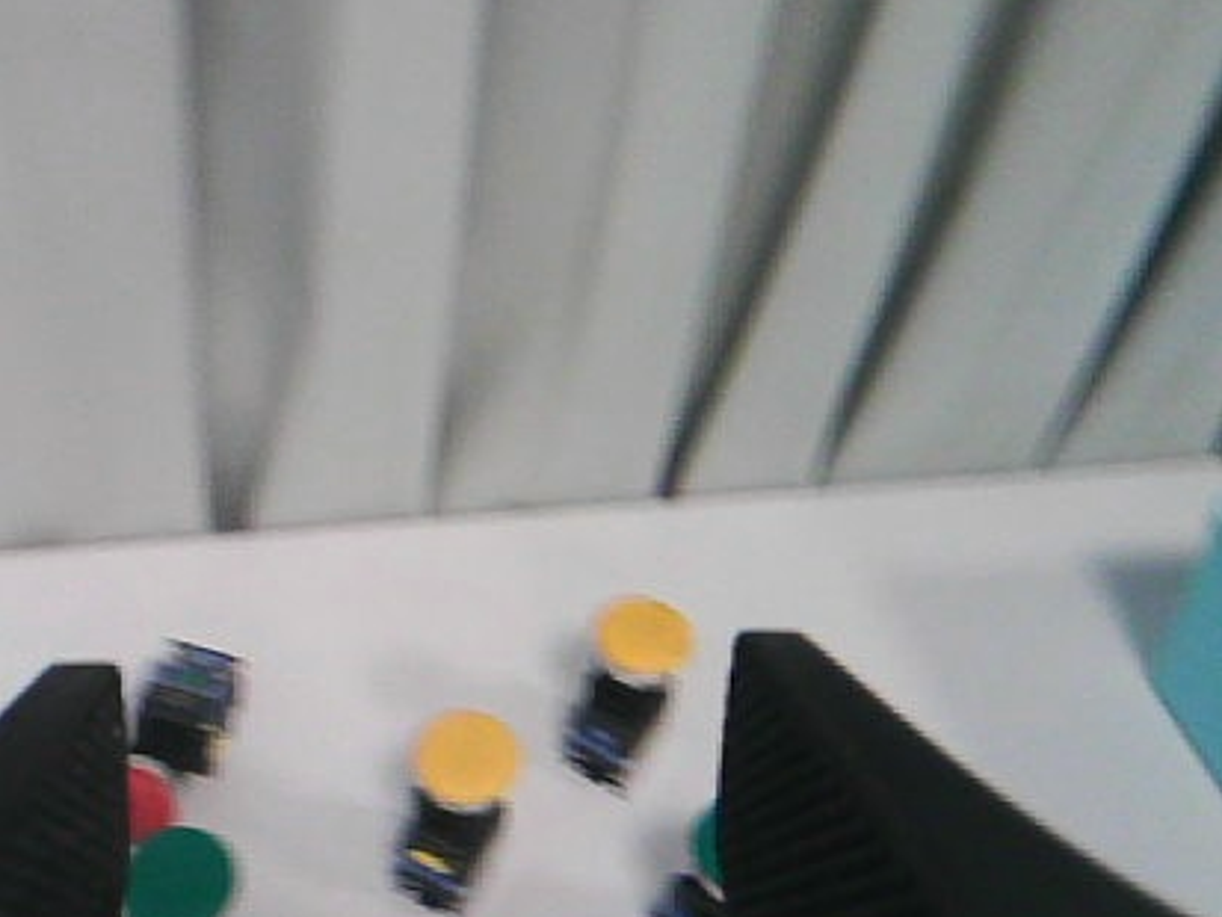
Looking through the camera, the orange-yellow button at x=649, y=637 is about 21.7 in away.
The physical width of the orange-yellow button at x=649, y=637 comes out to 1.4 in.
The distance between the lens and the blue terminal block at x=187, y=702 is 22.3 in.
